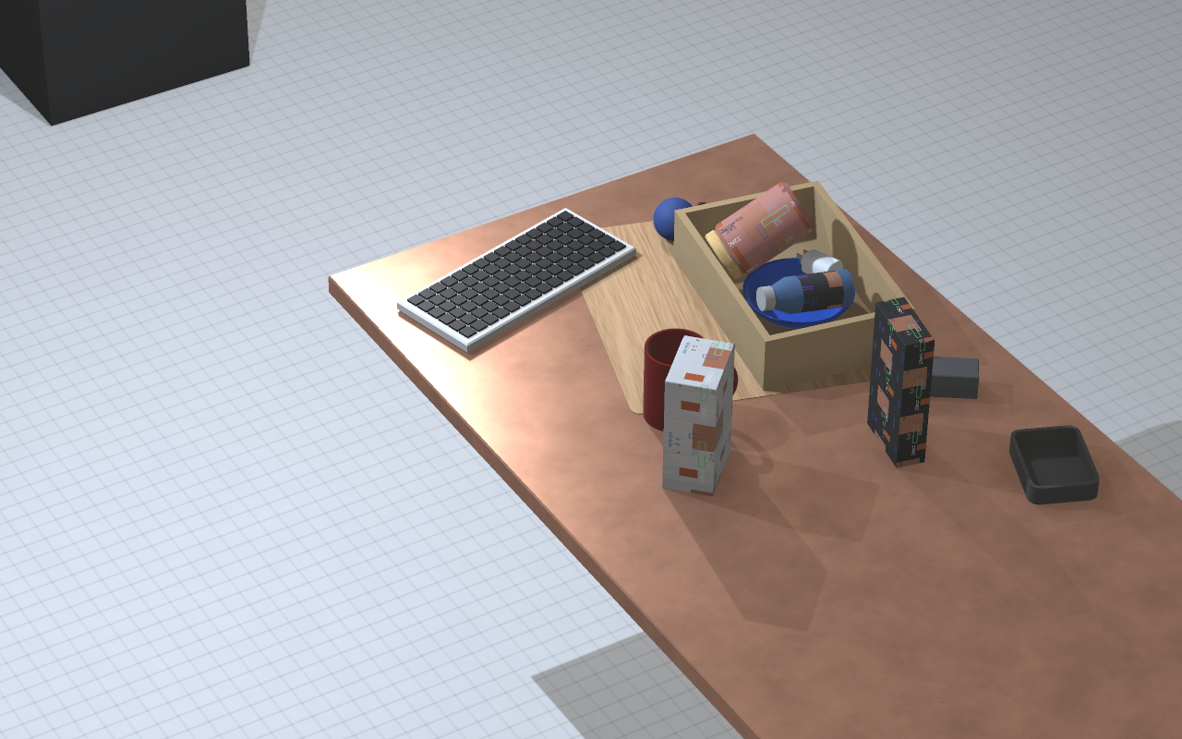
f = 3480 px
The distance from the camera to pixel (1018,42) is 6.28 m.
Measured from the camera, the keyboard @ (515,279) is 4.43 m away.
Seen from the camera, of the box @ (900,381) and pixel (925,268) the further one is pixel (925,268).
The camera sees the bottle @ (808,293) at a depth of 4.31 m.
